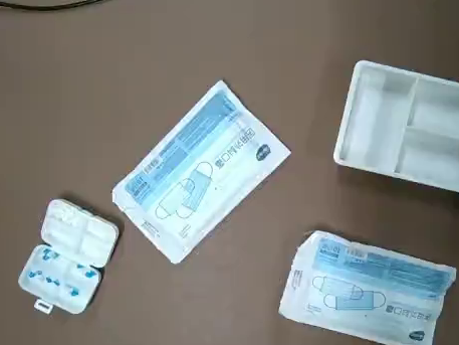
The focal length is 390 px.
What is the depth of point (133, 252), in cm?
60.4
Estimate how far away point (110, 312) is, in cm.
61.7
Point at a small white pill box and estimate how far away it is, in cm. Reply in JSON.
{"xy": [66, 254], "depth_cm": 59.8}
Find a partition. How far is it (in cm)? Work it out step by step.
Location: (428, 129)
Edges: (415, 181), (439, 79)
Apparent size = √((439 - 415)² + (181 - 79)²) = 105 px
Physical size ≈ 14.3 cm
Distance from the camera = focal length × physical size / apparent size = 390 × 14.3 / 105 = 53.1 cm
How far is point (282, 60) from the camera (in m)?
0.563
